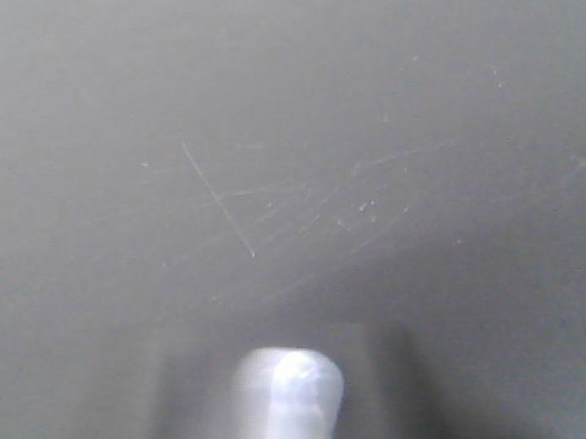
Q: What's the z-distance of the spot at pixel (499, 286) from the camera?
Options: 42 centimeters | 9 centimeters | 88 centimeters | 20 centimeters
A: 20 centimeters
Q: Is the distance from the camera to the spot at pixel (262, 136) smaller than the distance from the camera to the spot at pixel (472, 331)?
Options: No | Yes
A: No
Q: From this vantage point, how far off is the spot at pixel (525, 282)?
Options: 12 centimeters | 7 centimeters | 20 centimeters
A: 20 centimeters
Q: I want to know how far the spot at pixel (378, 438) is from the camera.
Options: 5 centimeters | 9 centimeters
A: 9 centimeters
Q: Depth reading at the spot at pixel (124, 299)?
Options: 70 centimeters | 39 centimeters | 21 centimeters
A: 21 centimeters
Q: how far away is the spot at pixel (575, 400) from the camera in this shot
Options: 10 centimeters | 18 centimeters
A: 18 centimeters
